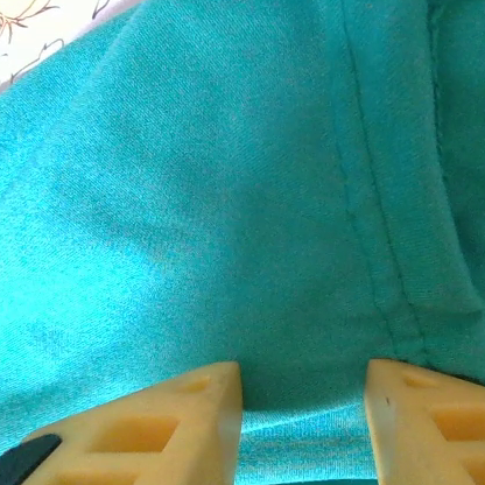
Question: Q: in the tool frame, how should the end effector translate to align with the teal cloth seen at (352, 147)?
Answer: Right 0.3 inches, up 1.8 inches.

Question: From where this photo was taken, how far away is the teal cloth seen at (352, 147)?
Answer: 3.4 inches.

